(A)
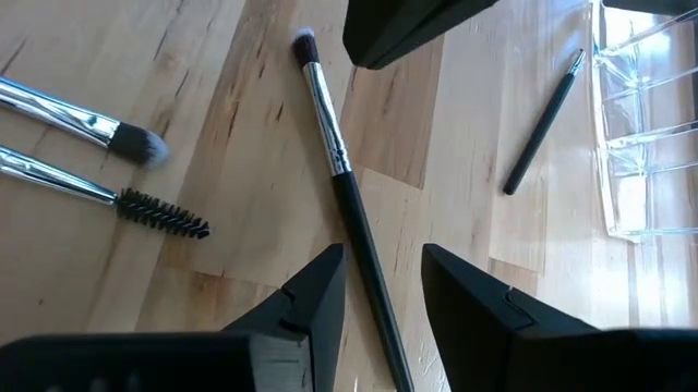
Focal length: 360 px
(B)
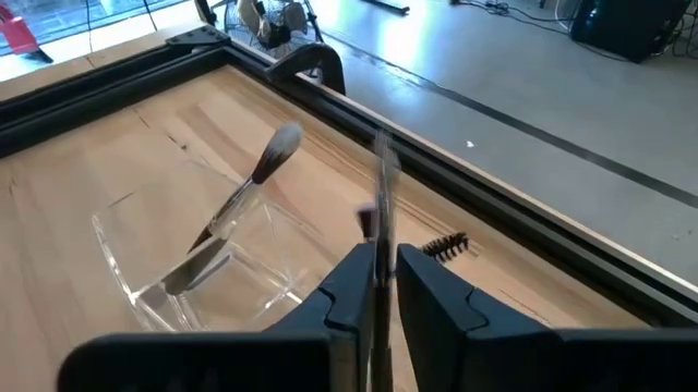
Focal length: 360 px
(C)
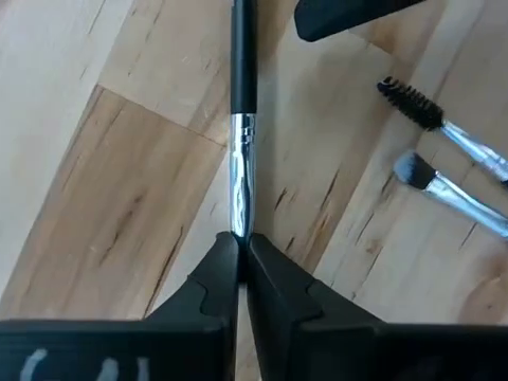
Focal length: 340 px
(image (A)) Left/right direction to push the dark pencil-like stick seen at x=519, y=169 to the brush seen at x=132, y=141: left.
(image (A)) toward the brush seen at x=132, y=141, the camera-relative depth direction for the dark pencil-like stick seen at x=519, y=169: closer
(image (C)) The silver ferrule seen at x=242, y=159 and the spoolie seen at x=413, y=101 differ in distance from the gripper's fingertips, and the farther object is the spoolie.
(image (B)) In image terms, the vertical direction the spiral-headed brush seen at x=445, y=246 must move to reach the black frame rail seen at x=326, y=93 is up.
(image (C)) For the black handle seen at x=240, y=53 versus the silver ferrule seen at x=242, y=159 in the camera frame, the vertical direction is up.
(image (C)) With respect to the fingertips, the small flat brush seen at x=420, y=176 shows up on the right side of the frame.
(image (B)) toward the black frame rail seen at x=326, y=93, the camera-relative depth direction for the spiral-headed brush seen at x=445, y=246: farther
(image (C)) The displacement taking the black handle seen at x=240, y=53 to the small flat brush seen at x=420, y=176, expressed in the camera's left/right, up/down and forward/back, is 53 mm to the right, 30 mm down and 14 mm forward.
